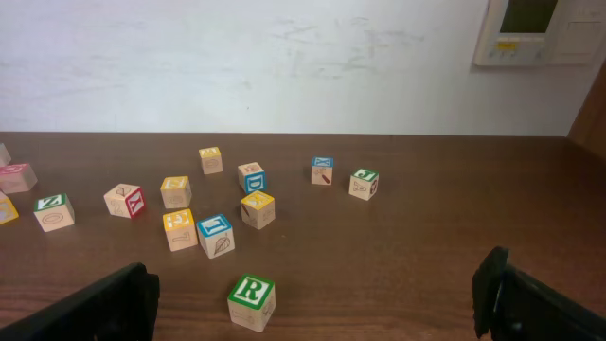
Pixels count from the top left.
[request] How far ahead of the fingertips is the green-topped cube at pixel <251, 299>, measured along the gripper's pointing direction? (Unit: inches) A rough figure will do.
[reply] The green-topped cube at pixel <251, 299> is 4 in ahead.
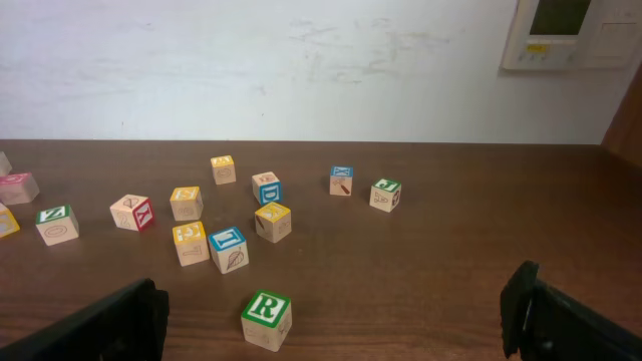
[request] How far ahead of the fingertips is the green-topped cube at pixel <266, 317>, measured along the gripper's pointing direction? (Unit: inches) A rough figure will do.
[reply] The green-topped cube at pixel <266, 317> is 4 in ahead.
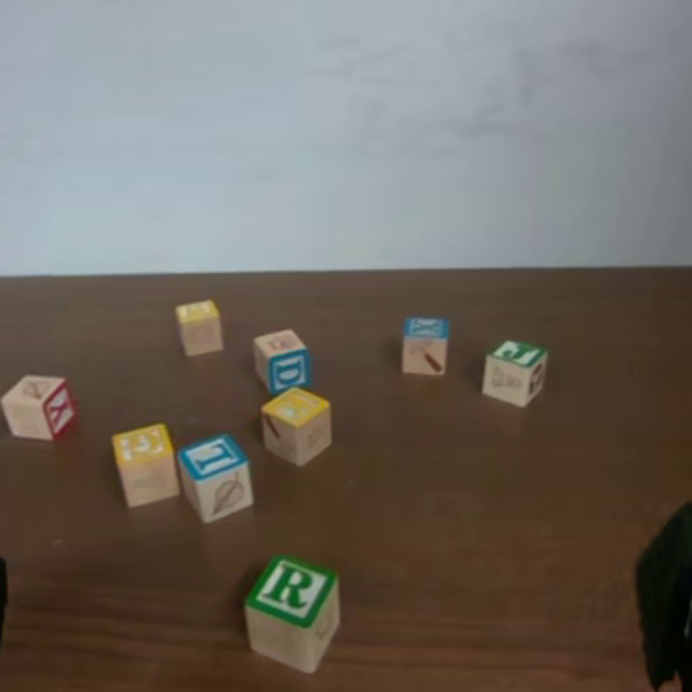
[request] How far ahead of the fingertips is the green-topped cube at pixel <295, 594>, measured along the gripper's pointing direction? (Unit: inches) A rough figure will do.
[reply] The green-topped cube at pixel <295, 594> is 5 in ahead.
